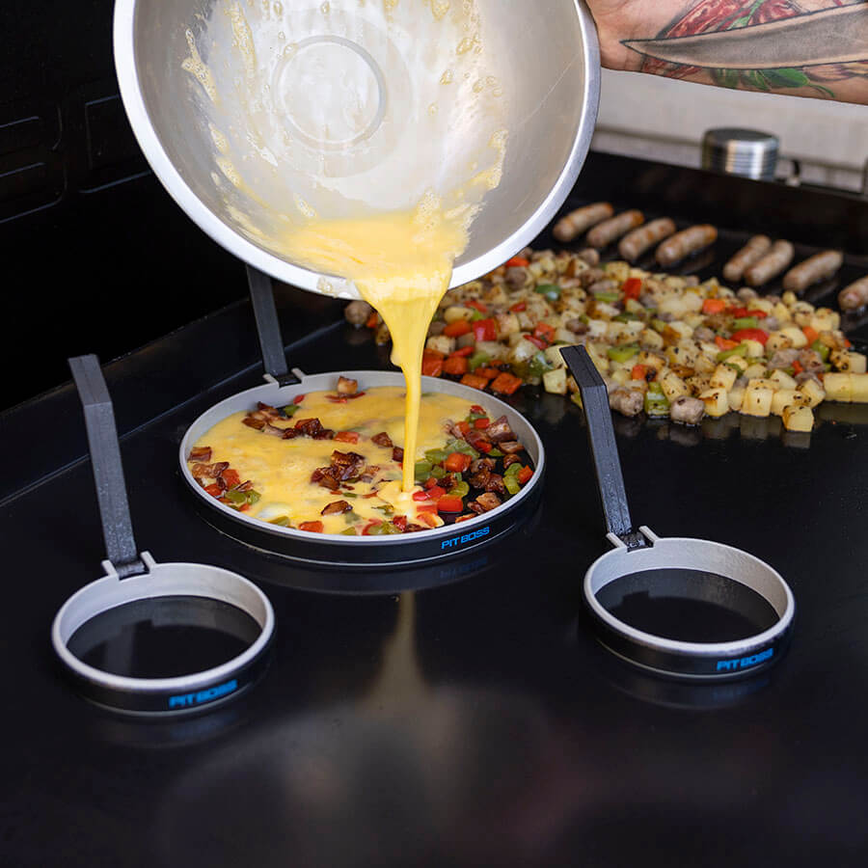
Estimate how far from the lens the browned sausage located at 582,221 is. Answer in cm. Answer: About 205 cm.
